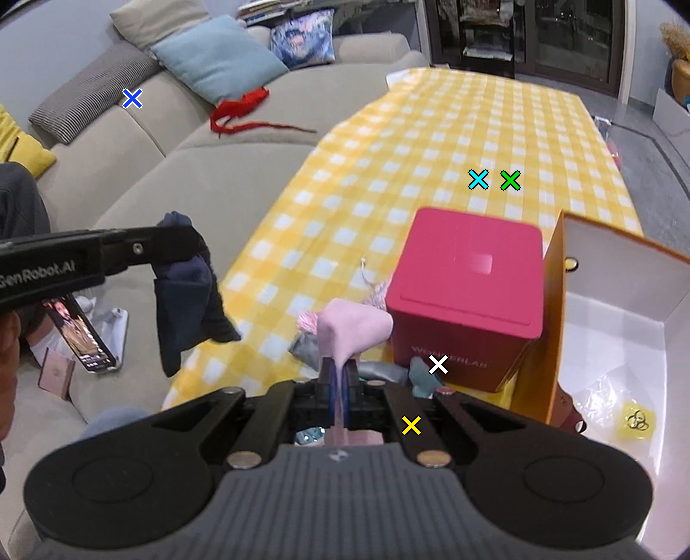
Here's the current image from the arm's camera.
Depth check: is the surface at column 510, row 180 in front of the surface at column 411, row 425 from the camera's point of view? No
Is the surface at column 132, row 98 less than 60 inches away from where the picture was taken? Yes
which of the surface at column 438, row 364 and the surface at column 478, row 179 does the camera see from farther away The surface at column 478, row 179
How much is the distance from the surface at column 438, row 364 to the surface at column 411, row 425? 8 inches
